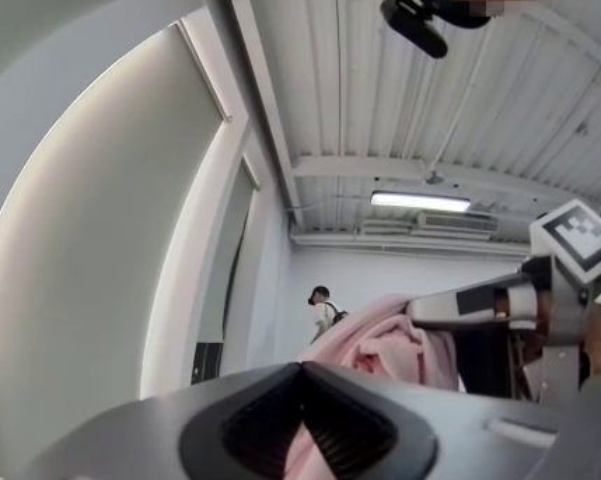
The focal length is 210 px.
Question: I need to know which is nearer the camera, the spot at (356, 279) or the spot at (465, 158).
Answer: spot at (465, 158)

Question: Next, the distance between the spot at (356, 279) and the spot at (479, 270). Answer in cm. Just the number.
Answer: 207

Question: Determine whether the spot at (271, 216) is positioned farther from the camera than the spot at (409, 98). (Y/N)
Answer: Y

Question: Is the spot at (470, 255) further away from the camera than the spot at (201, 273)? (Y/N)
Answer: Y

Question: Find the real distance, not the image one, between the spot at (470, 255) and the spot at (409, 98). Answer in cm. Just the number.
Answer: 276

